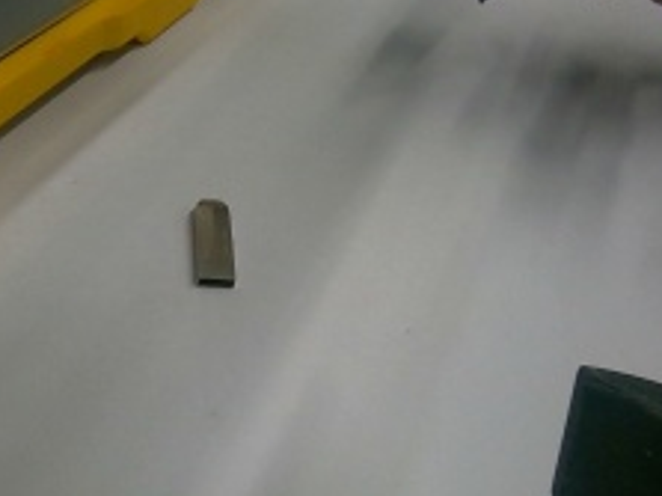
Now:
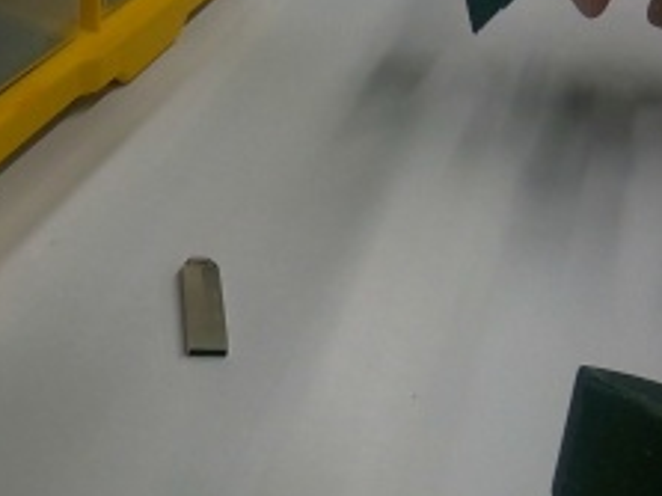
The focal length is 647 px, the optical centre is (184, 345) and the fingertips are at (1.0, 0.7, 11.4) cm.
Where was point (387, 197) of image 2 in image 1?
[391, 156]
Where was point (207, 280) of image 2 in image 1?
[218, 219]
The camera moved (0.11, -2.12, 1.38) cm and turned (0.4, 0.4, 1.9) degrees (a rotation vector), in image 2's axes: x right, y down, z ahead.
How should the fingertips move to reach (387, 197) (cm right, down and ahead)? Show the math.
Same point in image 1: (391, 156)
Lens distortion: small
Corrected for the turn = (391, 156) rotated by (-0.4, -0.4, -1.9) degrees = (379, 155)
Parallax in y = 155 - 197 = -42 px
Pixels from centre = 155 - 345 = -190 px
Depth = (focal length × move down - pixels from centre × move ahead) / parallax = (647 × (-2.12) - (-190) × 1.38) / (-42) = (-1371.64 - (-262.2)) / (-42) = -1109.44 / (-42) = 26.4 cm
Right of the camera = (x - centre x) × depth / focal length = (387 - 184) × 26.4 / 647 = 8.3 cm
Down from the camera = (y - centre y) × depth / focal length = (197 - 345) × 26.4 / 647 = -6.0 cm
From the fingertips = (right, down, depth) - fingertips = (8.3, -6.0, 26.4) - (1.0, 0.7, 11.4) = (7.3, -6.7, 15.0) cm
Between the fingers? no
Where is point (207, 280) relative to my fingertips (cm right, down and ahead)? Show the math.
Same point in image 1: (218, 219)
Lens distortion: small
Corrected for the turn = (218, 219) rotated by (-0.4, -0.4, -1.9) degrees = (209, 223)
Parallax in y = 223 - 280 = -57 px
Pixels from centre = 223 - 345 = -122 px
Depth = (focal length × move down - pixels from centre × move ahead) / parallax = (647 × (-2.12) - (-122) × 1.38) / (-57) = (-1371.64 - (-168.36)) / (-57) = -1203.28 / (-57) = 21.1 cm
Right of the camera = (x - centre x) × depth / focal length = (207 - 184) × 21.1 / 647 = 0.8 cm
Down from the camera = (y - centre y) × depth / focal length = (280 - 345) × 21.1 / 647 = -2.1 cm
From the fingertips = (right, down, depth) - fingertips = (0.8, -2.1, 21.1) - (1.0, 0.7, 11.4) = (-0.2, -2.8, 9.7) cm
Between the fingers? no
